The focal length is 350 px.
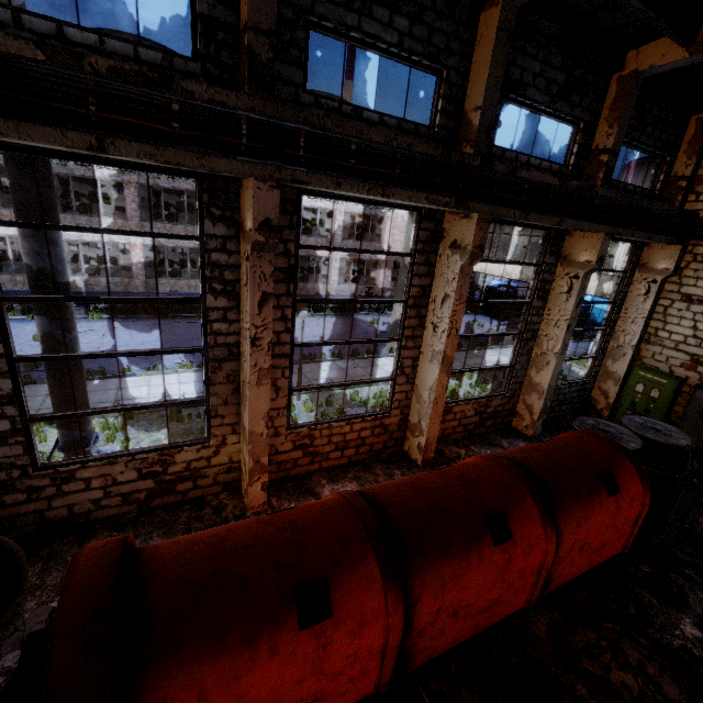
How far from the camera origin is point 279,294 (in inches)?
274

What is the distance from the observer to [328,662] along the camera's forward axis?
4.03 m

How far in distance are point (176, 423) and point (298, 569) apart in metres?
8.51

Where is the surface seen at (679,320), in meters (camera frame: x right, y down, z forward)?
(10.81, -1.03, 11.59)

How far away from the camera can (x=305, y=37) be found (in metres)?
5.77

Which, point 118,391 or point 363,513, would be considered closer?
point 363,513

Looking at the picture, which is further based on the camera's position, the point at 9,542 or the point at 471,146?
the point at 471,146

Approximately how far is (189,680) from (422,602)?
2760mm

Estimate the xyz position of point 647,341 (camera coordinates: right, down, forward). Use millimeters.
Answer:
(10442, -368, 12398)

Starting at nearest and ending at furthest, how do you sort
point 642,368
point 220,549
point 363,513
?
1. point 220,549
2. point 363,513
3. point 642,368

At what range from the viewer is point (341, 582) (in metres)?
4.21

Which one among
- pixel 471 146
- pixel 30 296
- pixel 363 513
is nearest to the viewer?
pixel 363 513

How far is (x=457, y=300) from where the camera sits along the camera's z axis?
26.2 feet

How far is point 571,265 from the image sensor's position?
9.97 meters

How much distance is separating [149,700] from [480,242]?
8317 mm

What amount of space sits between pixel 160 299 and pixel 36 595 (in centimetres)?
505

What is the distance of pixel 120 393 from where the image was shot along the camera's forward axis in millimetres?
12430

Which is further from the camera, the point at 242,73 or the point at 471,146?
the point at 471,146

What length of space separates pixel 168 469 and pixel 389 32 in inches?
363

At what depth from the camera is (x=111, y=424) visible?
1012cm

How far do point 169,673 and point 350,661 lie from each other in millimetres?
2045

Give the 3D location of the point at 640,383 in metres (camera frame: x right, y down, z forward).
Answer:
(10.03, 1.12, 12.18)

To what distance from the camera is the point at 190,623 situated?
3.54m
